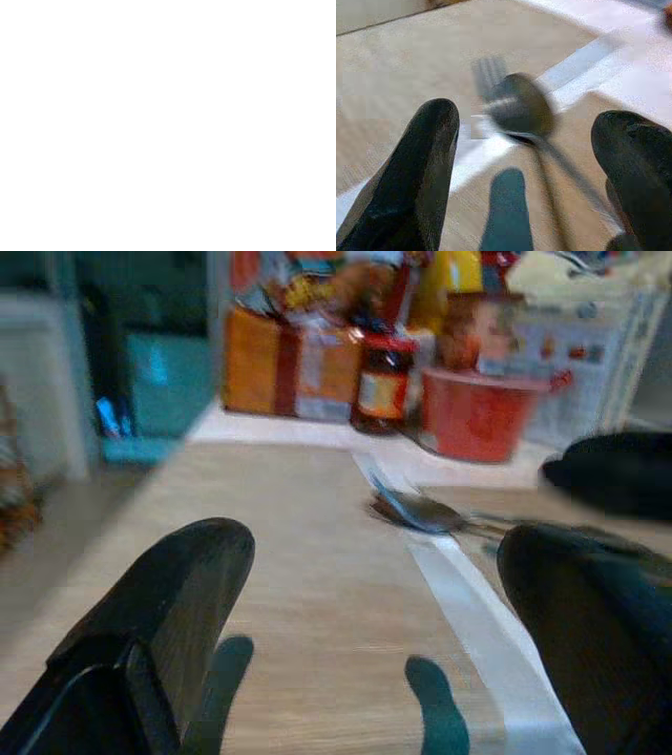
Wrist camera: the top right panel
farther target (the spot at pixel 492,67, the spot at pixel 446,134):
the spot at pixel 492,67
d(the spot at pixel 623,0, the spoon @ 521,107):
28cm
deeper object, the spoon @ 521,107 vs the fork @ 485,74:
the fork
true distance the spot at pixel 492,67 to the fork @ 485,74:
1cm
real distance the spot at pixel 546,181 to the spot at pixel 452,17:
21cm
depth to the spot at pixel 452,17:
29cm
